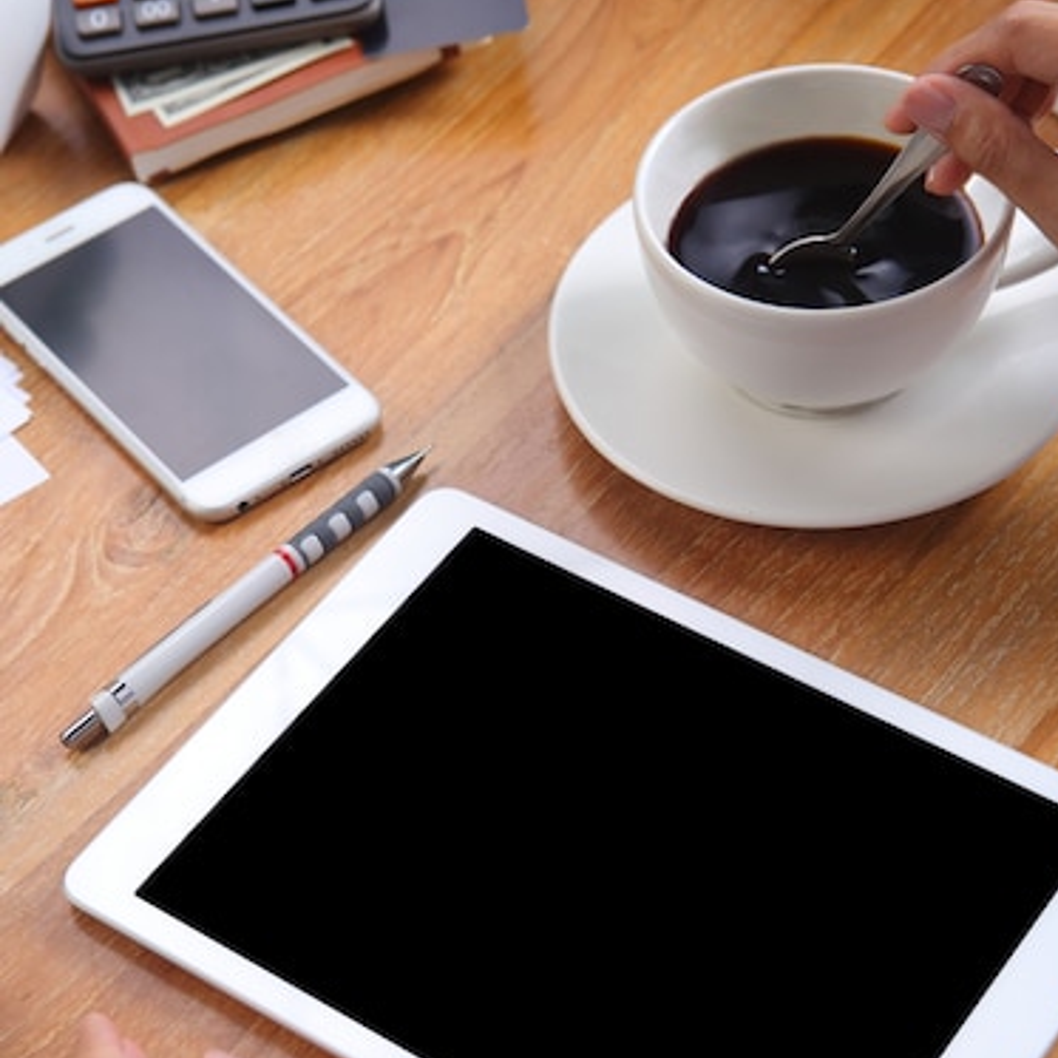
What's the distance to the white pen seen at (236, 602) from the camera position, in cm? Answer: 80.5 centimeters
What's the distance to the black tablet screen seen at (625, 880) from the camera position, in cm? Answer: 75.0 centimeters
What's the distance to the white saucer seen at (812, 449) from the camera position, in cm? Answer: 81.2 centimeters
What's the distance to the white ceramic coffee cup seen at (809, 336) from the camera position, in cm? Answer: 77.0 centimeters
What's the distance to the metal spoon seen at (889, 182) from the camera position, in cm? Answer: 79.3 centimeters
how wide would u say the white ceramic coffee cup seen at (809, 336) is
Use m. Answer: 0.095 meters
